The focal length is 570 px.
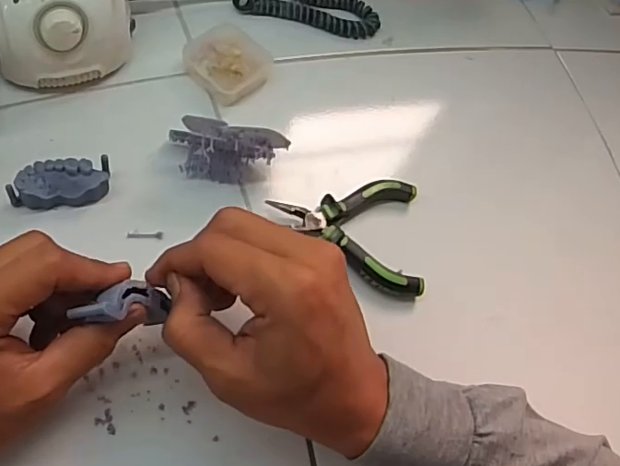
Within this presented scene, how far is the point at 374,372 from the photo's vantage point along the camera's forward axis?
0.283 m

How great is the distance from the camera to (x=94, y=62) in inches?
14.59

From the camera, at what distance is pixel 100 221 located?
350 millimetres

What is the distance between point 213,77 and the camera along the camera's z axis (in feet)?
1.297

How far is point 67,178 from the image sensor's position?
0.332 metres

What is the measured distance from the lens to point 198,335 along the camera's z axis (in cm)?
26.1

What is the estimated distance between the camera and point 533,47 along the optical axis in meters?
0.562

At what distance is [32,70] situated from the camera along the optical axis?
0.349 meters

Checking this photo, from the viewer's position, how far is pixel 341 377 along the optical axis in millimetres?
259
